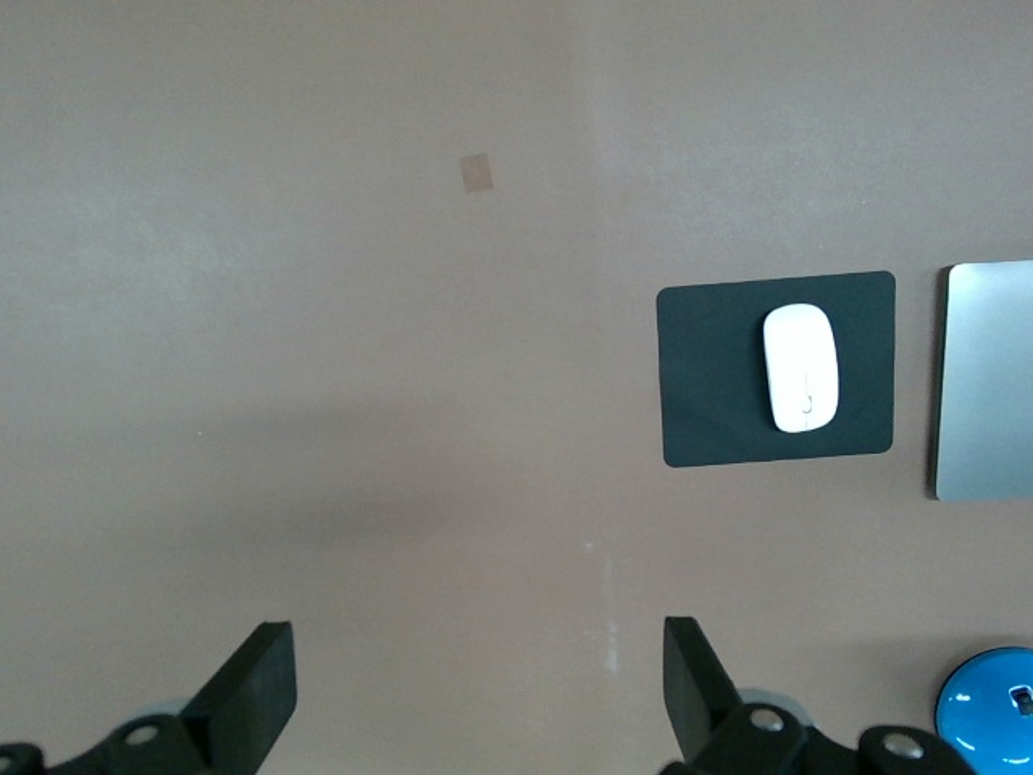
What's the real length of the mouse, longest dimension? Answer in a sentence.
From one end to the other, the mouse is roughly 11.0 centimetres.

need width of the mouse
Answer in a sentence.
From the image, the width of the mouse is estimated at 6.0 centimetres.

